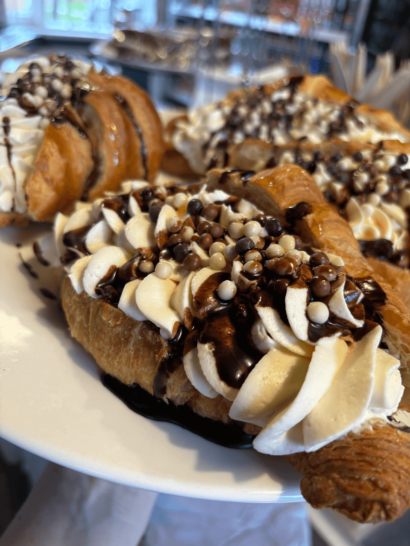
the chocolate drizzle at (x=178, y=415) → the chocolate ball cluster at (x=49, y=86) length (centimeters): 17.9
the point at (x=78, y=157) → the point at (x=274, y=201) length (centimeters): 11.0
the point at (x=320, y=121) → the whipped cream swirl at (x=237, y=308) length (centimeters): 19.8
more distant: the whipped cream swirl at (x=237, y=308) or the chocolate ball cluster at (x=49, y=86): chocolate ball cluster
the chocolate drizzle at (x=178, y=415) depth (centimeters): 19.1
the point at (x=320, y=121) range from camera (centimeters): 34.5
